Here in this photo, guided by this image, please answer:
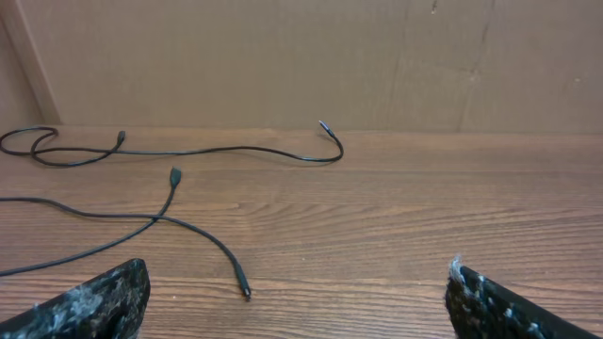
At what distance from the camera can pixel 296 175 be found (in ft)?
1.52

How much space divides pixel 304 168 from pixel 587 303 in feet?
1.16

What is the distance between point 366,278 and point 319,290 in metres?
0.05

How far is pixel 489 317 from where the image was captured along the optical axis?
0.248 feet

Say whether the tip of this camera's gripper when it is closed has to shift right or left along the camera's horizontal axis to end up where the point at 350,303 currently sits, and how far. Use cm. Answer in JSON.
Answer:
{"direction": "right", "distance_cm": 4.5}

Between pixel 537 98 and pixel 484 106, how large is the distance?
9.9 centimetres

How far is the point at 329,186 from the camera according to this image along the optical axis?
0.44 m

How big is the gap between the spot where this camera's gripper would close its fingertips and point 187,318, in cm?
21.5

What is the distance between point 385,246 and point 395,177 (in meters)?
0.15

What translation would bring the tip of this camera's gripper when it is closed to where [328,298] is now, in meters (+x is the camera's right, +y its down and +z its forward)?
(0.025, 0.085, 0.186)

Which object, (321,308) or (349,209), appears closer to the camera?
(321,308)

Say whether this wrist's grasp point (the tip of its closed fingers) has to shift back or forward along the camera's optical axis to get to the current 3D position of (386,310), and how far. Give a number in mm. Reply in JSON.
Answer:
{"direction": "forward", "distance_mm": 176}

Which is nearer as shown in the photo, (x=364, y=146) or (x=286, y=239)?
(x=286, y=239)

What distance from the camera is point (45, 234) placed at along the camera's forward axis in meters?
0.35

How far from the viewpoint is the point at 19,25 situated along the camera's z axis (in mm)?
539

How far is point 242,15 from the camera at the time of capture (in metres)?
0.53

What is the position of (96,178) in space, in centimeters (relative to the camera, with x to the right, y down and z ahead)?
(-30.8, 1.2, 45.4)

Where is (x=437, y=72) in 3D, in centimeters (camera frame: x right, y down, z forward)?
(25.2, -18.1, 56.8)

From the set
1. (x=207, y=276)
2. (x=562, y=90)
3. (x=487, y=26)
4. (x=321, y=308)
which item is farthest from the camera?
(x=562, y=90)

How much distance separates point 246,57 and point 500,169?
0.47 m

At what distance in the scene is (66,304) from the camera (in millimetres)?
64

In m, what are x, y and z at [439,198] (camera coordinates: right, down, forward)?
(0.188, 0.039, 0.420)

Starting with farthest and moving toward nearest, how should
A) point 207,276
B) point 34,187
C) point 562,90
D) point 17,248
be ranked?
point 562,90 > point 34,187 > point 17,248 > point 207,276

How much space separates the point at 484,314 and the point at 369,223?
30.0 centimetres

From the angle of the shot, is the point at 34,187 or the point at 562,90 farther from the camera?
the point at 562,90

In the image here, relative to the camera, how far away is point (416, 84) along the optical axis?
1.901ft

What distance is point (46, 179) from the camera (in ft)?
1.48
